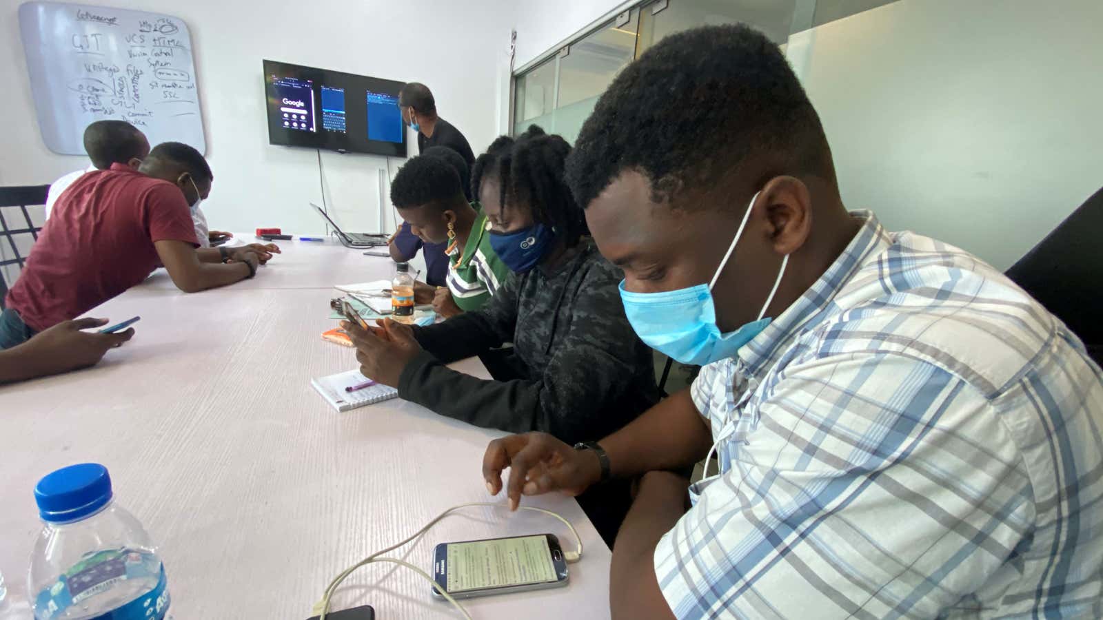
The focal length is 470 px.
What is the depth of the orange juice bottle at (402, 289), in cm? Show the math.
Opposite edges: (403, 262), (403, 324)
Physical span ≈ 21.2 cm
Apparent span = 324 − 262 = 62 px
Depth = focal length × physical span / apparent span = 470 × 21.2 / 62 = 160.7 cm
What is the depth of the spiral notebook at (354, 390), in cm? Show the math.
Opposite edges: (311, 382), (398, 396)
Physical span ≈ 18.0 cm
Apparent span = √((398 − 311)² + (396 − 382)²) = 88 px
Depth = focal length × physical span / apparent span = 470 × 18.0 / 88 = 96.1 cm
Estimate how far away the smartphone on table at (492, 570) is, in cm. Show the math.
Opposite edges: (432, 575), (568, 562)
Physical span ≈ 15.9 cm
Apparent span = √((568 − 432)² + (575 − 562)²) = 137 px
Depth = focal length × physical span / apparent span = 470 × 15.9 / 137 = 54.5 cm
